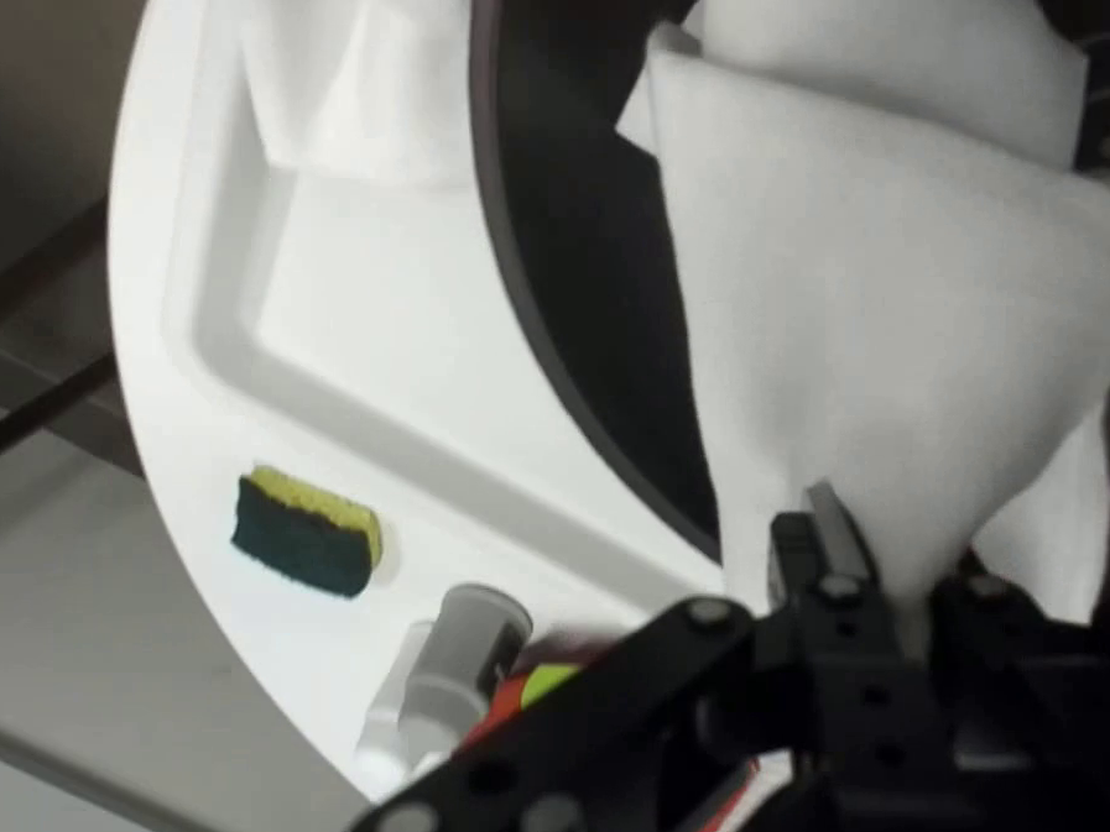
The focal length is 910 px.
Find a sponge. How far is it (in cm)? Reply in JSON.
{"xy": [306, 533], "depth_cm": 41.1}
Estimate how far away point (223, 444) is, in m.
0.404
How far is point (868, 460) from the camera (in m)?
0.147
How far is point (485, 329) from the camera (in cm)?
32.3
